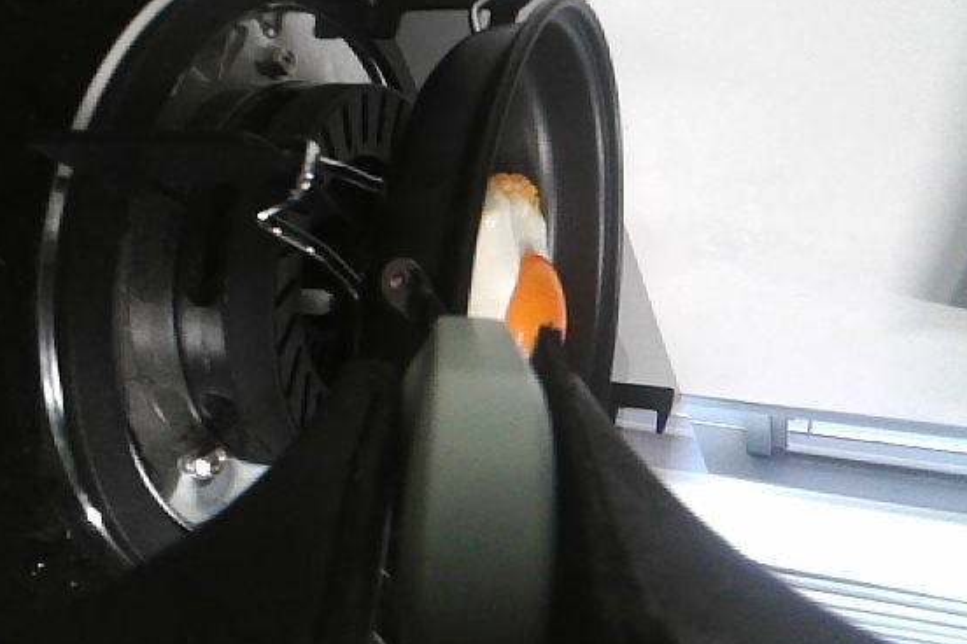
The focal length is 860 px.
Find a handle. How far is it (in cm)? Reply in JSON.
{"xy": [465, 501], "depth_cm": 9.1}
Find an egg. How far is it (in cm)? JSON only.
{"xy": [510, 231], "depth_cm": 24.2}
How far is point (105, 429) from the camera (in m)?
0.19
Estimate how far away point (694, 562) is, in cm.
7.2
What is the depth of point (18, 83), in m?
0.18
